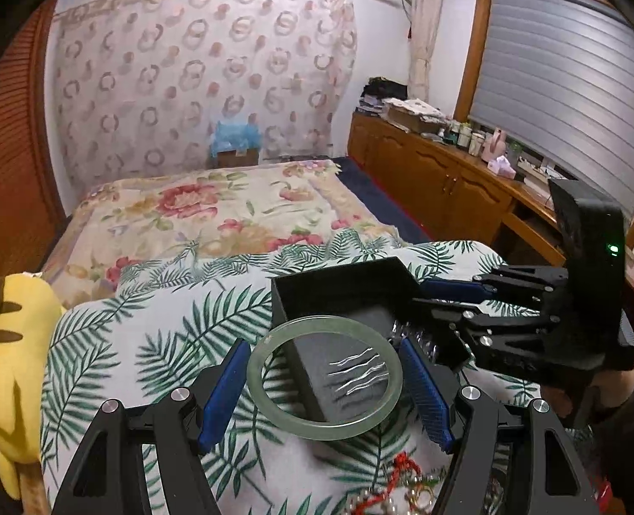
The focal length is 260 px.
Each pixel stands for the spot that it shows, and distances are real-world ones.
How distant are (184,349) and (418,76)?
224.1 cm

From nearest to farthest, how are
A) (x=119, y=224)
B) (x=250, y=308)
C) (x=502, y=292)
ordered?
1. (x=502, y=292)
2. (x=250, y=308)
3. (x=119, y=224)

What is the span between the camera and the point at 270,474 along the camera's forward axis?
13.8 centimetres

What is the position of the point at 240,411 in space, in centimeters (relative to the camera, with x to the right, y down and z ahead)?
(-6.1, 12.0, 17.4)

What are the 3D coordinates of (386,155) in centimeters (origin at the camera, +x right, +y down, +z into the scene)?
(50.1, -75.1, 177.2)

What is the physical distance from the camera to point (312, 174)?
125.7 cm

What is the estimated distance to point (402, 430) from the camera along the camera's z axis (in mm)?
173

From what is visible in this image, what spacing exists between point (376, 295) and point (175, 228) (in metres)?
0.783

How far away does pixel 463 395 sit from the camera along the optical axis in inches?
2.59

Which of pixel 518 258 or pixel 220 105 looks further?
pixel 220 105

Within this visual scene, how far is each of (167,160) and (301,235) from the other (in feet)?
4.831

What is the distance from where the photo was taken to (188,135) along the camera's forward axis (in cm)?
159.7

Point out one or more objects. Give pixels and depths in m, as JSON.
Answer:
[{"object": "quilt", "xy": [165, 338], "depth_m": 0.212}, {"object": "black open box", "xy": [339, 291], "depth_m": 0.247}]

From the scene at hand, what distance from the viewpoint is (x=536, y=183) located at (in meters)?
1.115

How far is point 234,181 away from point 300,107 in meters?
1.089

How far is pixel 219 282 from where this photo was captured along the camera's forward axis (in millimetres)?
272

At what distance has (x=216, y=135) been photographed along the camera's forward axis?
5.540ft

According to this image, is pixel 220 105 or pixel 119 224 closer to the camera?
pixel 119 224
